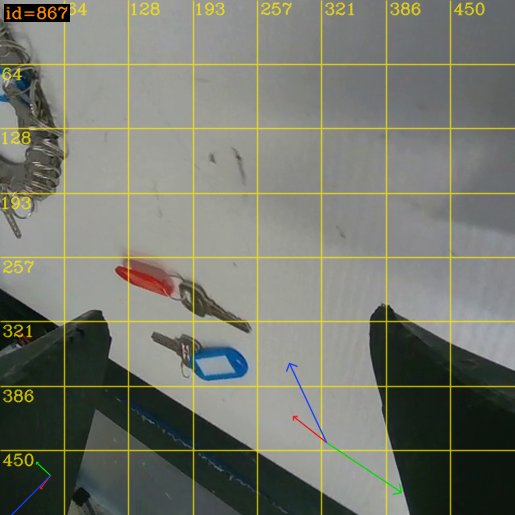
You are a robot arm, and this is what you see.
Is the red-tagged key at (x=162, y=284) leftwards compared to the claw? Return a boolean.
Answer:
true
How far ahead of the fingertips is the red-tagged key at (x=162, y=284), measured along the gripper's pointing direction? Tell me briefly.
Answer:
The red-tagged key at (x=162, y=284): 99 mm.
